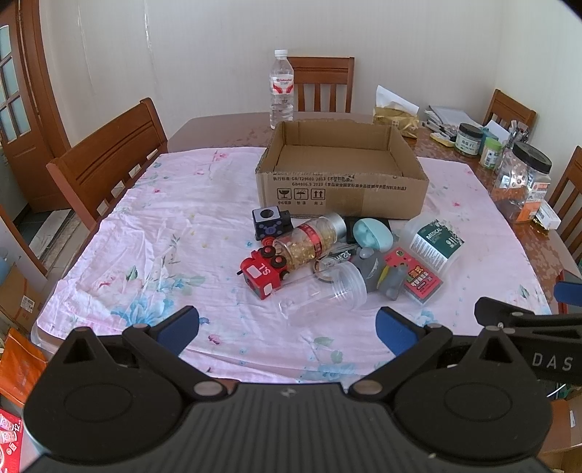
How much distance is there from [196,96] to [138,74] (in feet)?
1.40

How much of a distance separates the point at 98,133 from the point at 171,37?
1.05 meters

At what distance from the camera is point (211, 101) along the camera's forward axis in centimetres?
134.1

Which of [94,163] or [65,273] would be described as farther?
[94,163]

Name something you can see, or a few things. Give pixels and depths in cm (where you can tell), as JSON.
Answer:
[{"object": "red toy train", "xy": [263, 271], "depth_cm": 30.4}, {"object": "clear jar", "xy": [323, 295]}, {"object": "water bottle", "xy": [280, 89]}, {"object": "capsule bottle", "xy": [309, 241], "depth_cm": 31.9}, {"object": "dark cube toy", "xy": [271, 220], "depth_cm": 33.7}]

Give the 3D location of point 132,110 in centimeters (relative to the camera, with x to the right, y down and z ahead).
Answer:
(-42.1, -36.4, 58.2)

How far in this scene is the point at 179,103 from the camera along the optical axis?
1340mm

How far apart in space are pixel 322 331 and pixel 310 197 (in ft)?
0.62

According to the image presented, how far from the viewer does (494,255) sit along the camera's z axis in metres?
0.34

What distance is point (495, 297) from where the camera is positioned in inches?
11.24

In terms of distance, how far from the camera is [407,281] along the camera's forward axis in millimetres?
306

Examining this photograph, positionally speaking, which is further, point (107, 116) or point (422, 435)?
point (107, 116)

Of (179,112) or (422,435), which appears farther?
(179,112)

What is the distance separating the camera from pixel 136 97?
1292 millimetres

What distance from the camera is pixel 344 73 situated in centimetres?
115.8

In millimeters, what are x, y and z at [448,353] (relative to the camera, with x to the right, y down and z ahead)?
(58, 40, 80)

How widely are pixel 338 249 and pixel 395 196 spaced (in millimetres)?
117

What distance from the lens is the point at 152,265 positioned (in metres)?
0.34
